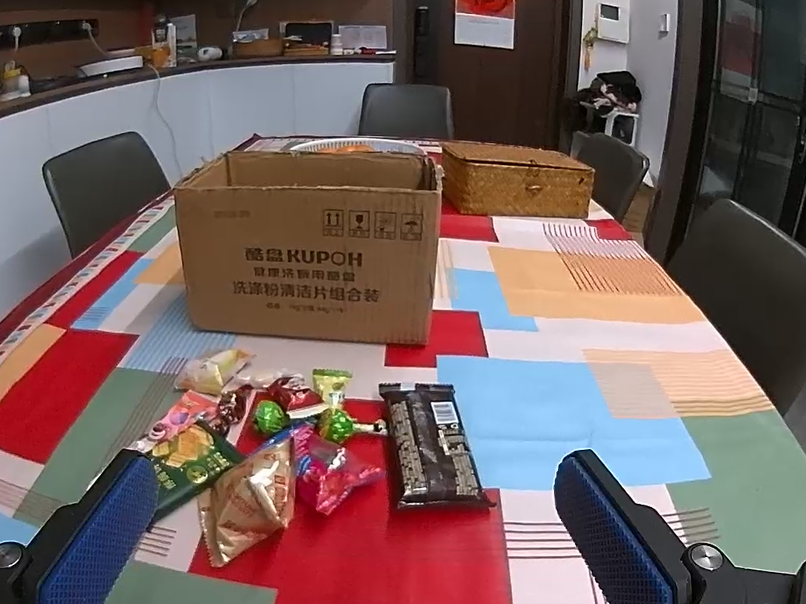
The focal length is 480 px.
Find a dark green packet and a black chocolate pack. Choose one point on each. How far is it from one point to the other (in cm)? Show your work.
Dark green packet: at (188, 465), depth ≈ 30.6 cm
Black chocolate pack: at (433, 445), depth ≈ 31.9 cm
Difference in the image plane ≈ 16.9 cm
Depth difference = 31.9 − 30.6 = 1.3 cm
Straight-line distance = √(difference in the image plane² + depth difference²) = √(16.9² + 1.3²) = 16.9 cm
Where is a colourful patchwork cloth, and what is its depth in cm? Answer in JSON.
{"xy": [585, 397], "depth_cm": 38.5}
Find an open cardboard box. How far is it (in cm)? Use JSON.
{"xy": [311, 248], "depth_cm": 40.8}
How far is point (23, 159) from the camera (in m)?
1.01
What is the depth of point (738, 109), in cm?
130.9
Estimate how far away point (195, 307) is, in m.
0.45
